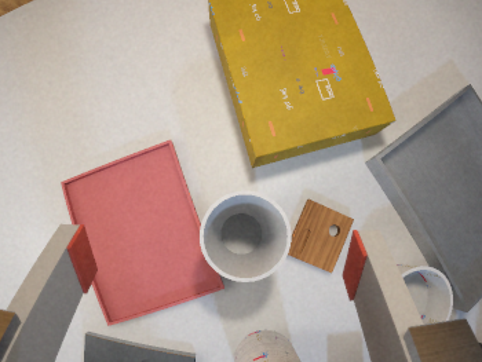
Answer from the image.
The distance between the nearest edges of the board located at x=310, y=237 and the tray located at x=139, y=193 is 7.2 centimeters.
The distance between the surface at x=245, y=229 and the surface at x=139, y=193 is 12.1 centimeters.
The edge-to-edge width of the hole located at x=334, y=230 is 1.3 centimeters.
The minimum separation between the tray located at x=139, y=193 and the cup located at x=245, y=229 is 1.1 centimeters.
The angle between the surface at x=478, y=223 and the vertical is 90 degrees.
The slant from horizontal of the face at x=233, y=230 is 0 degrees.
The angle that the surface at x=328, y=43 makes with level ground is 0 degrees.
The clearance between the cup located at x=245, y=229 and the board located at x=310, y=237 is 2.5 centimeters.
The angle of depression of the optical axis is 82 degrees.
